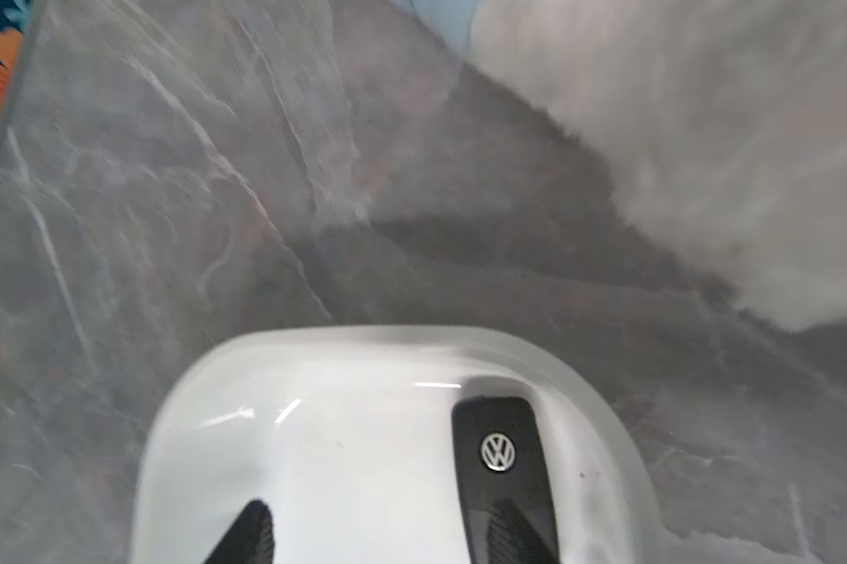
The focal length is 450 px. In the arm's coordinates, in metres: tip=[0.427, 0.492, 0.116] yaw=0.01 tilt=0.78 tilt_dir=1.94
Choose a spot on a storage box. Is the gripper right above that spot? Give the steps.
Storage box: at (331, 434)
Where the gripper would land: (440, 466)
Error right in the picture ≈ -0.044 m
Error up in the picture ≈ 0.010 m
Picture right, in the arm's axes = (cos(yaw), sin(yaw)) = (cos(0.01), sin(0.01)) = (1.000, 0.010)
Picture up, in the arm's axes = (-sin(yaw), cos(yaw)) = (-0.010, 1.000)
Move = error right × picture right + error up × picture up = -0.044 × (1.000, 0.010) + 0.010 × (-0.010, 1.000) = (-0.044, 0.010) m
Goal = tip + move = (0.427, 0.492) + (-0.044, 0.010) = (0.383, 0.502) m
Length of the move = √((-0.044)² + 0.010²) = 0.045 m
Lined up (within 0.02 m)? 0.045 ≥ 0.02, so no
